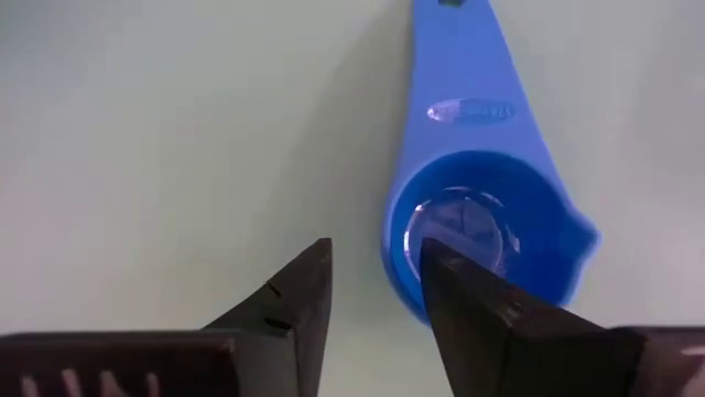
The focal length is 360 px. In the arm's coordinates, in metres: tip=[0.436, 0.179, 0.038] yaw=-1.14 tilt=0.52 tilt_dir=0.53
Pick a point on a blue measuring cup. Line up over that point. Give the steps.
Blue measuring cup: at (484, 238)
Going straight down, the gripper lands at: (383, 258)
Error right in the image ≈ 0.037 m
Error up in the image ≈ 0.007 m
Image right, in the arm's axes = (cos(yaw), sin(yaw)) = (cos(-1.14), sin(-1.14)) = (0.418, -0.909)
Image up, in the arm's axes = (-sin(yaw), cos(yaw)) = (0.909, 0.418)
Move = error right · image right + error up · image up = 0.037 · (0.418, -0.909) + 0.007 · (0.909, 0.418) = (0.022, -0.031) m
Goal = tip + move = (0.436, 0.179) + (0.022, -0.031) = (0.458, 0.148) m
Distance to move = √(0.022² + (-0.031)²) = 0.038 m
Lined up to begin with (within 0.02 m)? 0.038 ≥ 0.02, so no
